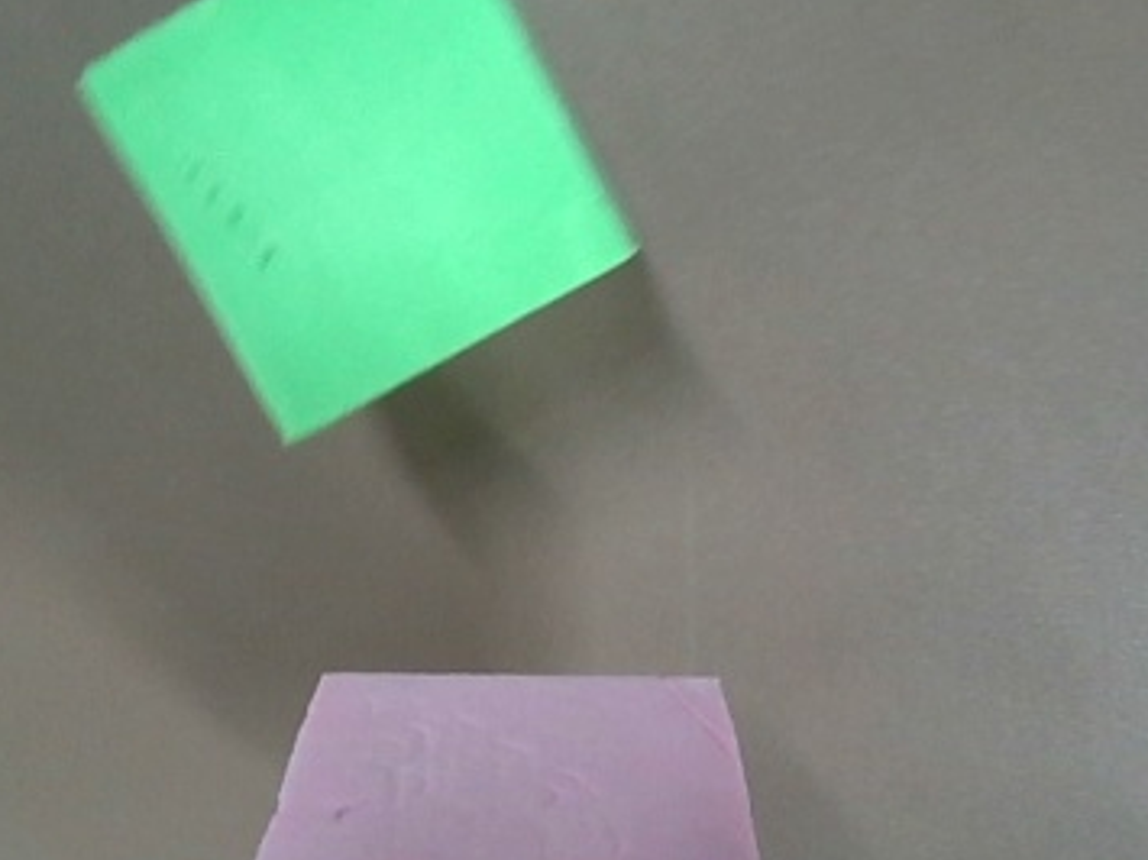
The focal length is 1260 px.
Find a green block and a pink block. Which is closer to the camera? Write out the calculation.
Green block: at (357, 147), depth ≈ 17.9 cm
Pink block: at (499, 829), depth ≈ 14.3 cm
Compare the depths: 14.3 < 17.9
Closer to the camera: pink block
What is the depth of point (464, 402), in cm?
24.7
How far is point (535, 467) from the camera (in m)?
0.249
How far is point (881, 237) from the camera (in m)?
0.235
